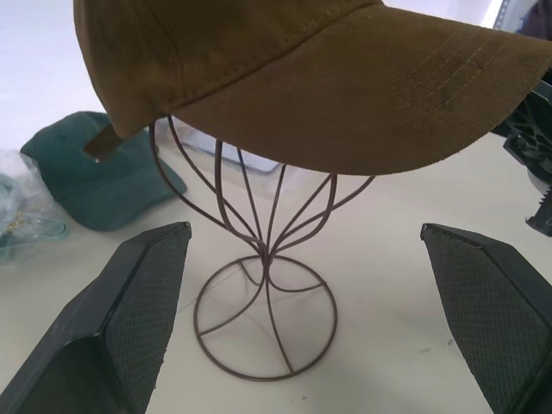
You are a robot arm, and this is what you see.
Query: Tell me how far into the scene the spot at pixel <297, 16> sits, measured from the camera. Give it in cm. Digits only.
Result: 13.8
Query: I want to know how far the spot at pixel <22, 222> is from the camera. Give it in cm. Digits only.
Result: 40.2
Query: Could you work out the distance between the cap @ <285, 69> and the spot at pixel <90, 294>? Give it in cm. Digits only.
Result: 11.2
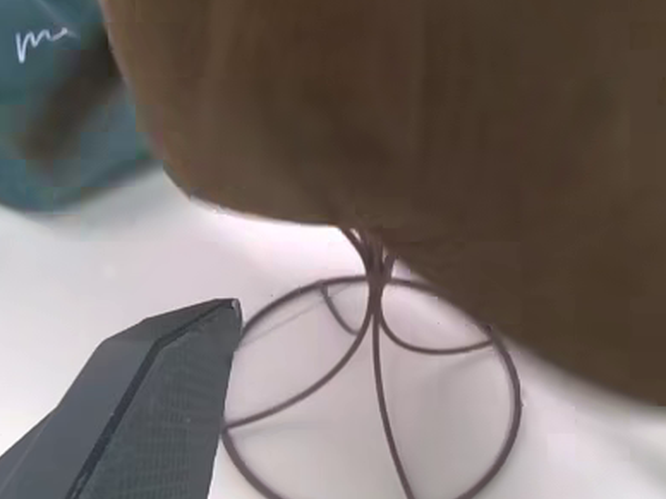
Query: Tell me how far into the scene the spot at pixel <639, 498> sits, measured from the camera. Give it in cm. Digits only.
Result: 29.3
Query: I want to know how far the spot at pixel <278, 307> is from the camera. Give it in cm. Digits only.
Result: 37.7
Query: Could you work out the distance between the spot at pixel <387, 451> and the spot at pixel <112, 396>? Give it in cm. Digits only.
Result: 26.0
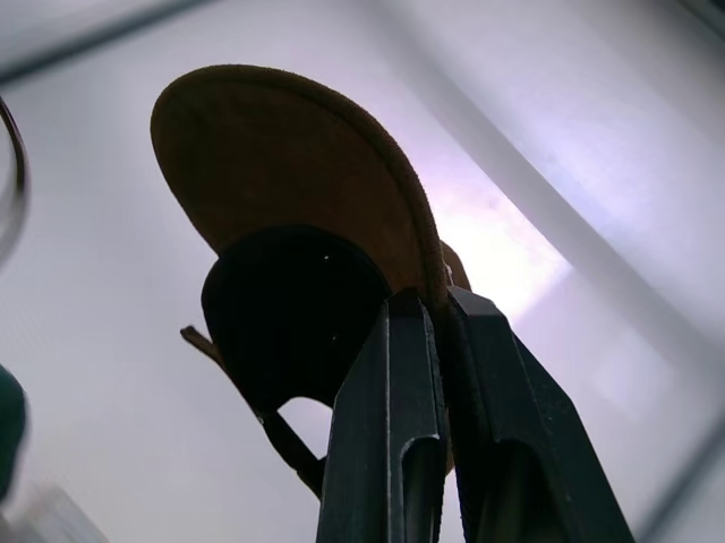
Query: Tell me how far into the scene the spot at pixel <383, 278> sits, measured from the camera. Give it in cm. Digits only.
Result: 13.1
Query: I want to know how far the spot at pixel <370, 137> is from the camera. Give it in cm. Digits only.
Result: 9.0
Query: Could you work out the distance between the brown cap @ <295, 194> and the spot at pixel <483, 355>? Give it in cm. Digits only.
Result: 8.2
